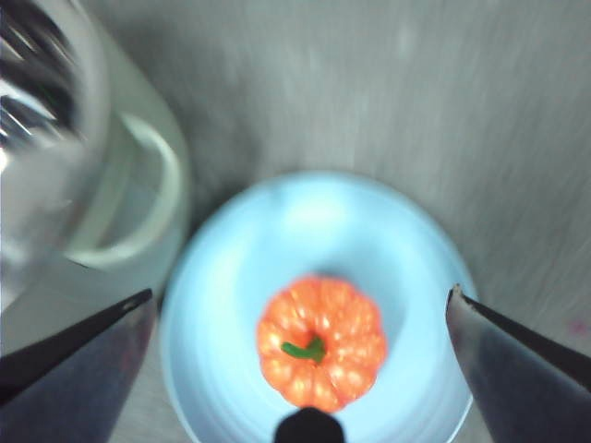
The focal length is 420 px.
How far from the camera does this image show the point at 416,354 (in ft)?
0.907

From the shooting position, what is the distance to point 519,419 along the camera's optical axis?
0.096 metres

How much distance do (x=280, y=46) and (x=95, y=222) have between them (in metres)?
0.236

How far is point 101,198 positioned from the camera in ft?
0.639

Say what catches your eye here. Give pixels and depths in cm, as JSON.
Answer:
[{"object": "plate", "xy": [295, 222], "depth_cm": 30.7}, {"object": "pumpkin", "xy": [320, 342], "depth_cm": 22.8}]

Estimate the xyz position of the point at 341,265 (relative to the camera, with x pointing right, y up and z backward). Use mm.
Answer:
(27, -32, -298)

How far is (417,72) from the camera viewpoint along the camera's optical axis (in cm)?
33.9

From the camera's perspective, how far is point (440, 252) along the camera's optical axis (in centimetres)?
27.7

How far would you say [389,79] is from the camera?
34.0 centimetres

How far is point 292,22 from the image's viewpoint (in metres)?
0.365

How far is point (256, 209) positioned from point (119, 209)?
109 mm

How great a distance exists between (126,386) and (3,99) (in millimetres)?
289

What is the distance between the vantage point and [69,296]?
0.678 ft

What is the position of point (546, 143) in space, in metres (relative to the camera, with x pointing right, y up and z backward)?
(0.180, 0.057, -0.311)

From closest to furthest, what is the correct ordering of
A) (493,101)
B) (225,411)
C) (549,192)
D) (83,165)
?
(83,165) < (225,411) < (549,192) < (493,101)

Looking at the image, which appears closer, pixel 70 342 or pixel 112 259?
pixel 70 342
